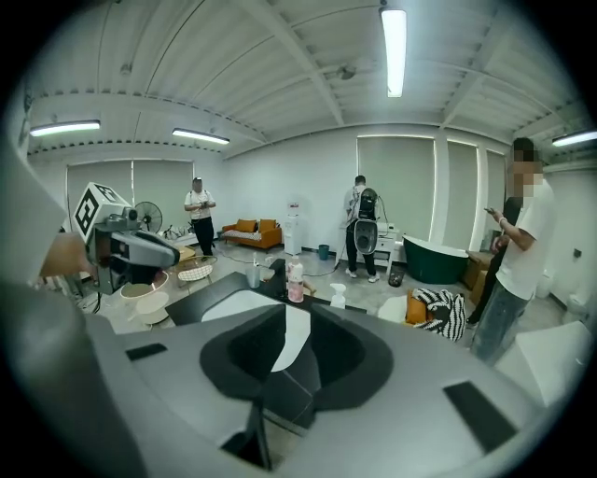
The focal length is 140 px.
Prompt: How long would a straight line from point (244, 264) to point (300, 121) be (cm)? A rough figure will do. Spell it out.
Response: three hundred fourteen centimetres

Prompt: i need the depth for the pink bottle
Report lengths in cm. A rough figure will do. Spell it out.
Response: fifty-seven centimetres

